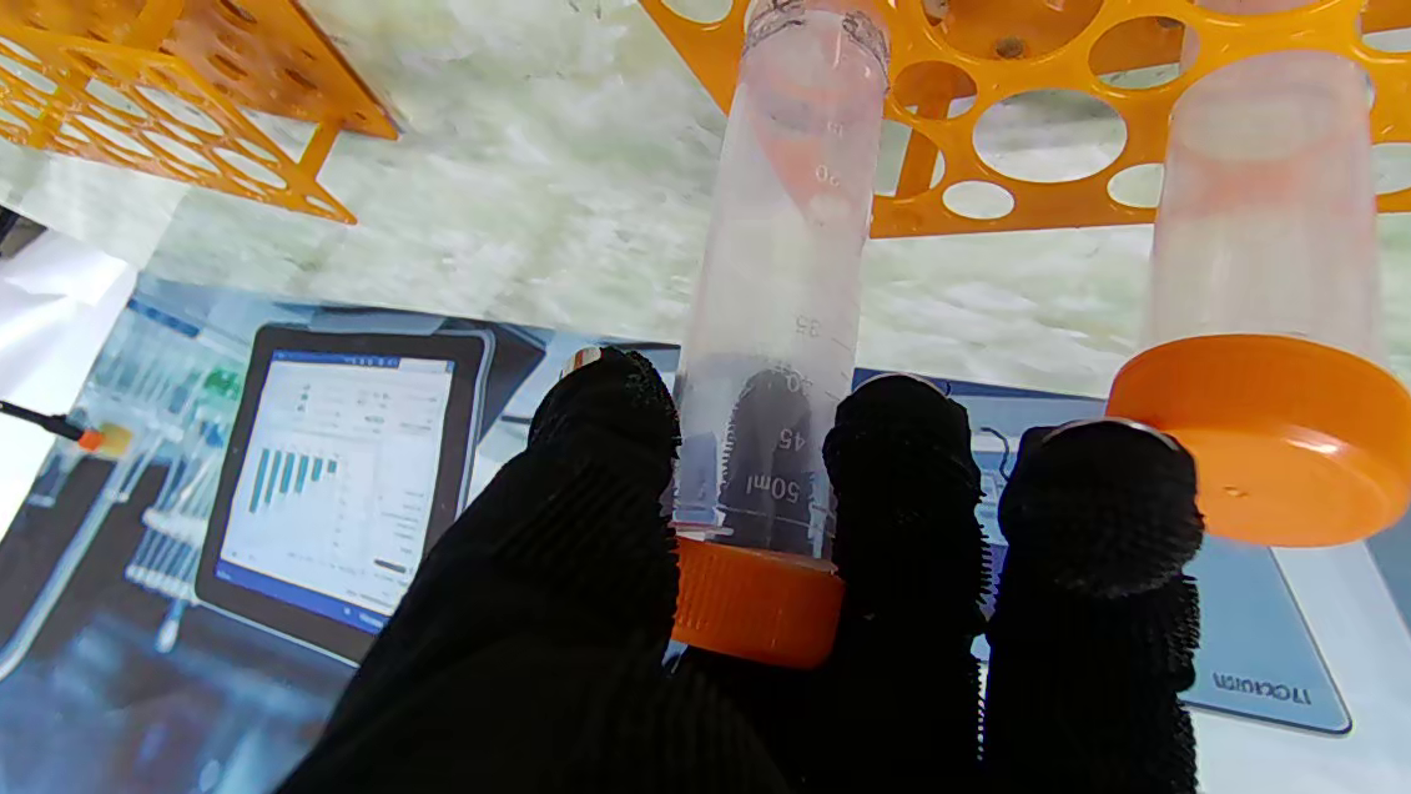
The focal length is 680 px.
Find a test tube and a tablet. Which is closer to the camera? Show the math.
Test tube: at (1260, 382), depth ≈ 8.8 cm
Tablet: at (346, 470), depth ≈ 80.5 cm
Compare the depths: 8.8 < 80.5
Answer: test tube
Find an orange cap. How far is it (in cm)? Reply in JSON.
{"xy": [1294, 420], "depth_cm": 8.5}
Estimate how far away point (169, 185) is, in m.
0.510
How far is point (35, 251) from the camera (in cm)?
115.3
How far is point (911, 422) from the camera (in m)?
0.113
